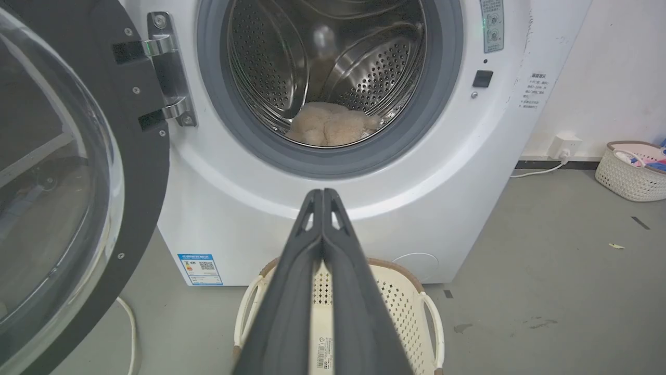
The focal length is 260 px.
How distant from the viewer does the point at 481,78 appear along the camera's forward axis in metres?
0.337

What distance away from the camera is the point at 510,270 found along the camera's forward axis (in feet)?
2.145

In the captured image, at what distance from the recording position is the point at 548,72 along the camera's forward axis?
31.6 centimetres

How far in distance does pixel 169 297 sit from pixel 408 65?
81.7 centimetres

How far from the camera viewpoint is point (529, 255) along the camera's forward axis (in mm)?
694

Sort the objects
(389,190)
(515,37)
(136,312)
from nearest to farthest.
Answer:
1. (515,37)
2. (389,190)
3. (136,312)

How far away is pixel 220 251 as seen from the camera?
0.497m

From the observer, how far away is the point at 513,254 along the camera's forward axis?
2.292 ft

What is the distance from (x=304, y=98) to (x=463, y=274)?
0.629m

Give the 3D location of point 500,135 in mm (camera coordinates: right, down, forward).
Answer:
(250, -68, 365)

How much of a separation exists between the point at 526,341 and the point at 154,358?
75.4 cm

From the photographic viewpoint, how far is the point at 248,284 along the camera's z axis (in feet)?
1.855

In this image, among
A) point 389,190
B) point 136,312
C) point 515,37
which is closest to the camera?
point 515,37

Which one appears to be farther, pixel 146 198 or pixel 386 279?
pixel 386 279

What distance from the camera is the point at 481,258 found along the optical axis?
2.247 ft

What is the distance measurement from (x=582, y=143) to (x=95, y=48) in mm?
1488

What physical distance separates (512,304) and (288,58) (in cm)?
81.4

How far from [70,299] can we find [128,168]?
14.1 centimetres

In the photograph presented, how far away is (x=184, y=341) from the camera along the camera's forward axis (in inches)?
19.78

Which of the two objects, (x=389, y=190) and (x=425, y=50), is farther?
(x=389, y=190)

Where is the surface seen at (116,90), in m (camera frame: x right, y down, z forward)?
(-0.216, -0.092, 0.249)

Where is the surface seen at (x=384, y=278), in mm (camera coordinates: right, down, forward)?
(106, 190, 497)

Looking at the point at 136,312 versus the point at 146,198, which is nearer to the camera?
the point at 146,198
